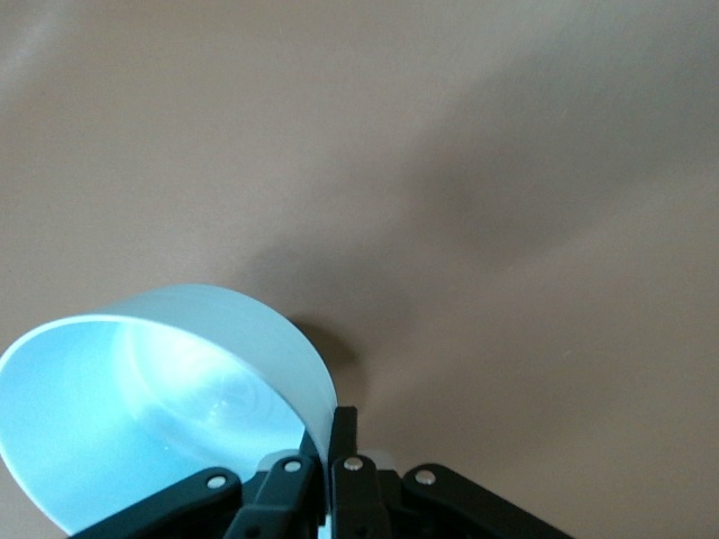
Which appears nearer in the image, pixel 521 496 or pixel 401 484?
pixel 401 484

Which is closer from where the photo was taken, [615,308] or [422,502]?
[422,502]

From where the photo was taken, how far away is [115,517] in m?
0.097

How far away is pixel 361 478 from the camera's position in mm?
110

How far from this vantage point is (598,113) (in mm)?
272

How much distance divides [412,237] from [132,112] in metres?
0.243

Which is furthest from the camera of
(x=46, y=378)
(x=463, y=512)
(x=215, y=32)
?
(x=215, y=32)

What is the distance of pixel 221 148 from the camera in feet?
1.108

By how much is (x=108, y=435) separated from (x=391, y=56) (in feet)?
0.870

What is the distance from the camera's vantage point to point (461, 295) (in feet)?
1.122

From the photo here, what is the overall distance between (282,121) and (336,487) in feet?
0.898

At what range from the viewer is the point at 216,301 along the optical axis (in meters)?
0.137

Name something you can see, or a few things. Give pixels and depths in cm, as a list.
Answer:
- bright sheen (146, 392): 18.0 cm

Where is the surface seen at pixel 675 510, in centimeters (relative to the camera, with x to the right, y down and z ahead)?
(26.7, 20.4, 36.7)

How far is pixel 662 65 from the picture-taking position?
255mm

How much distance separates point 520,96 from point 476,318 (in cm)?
16.6

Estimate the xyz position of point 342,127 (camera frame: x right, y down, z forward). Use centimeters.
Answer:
(-1.5, -10.3, 31.1)

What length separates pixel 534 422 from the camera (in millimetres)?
370
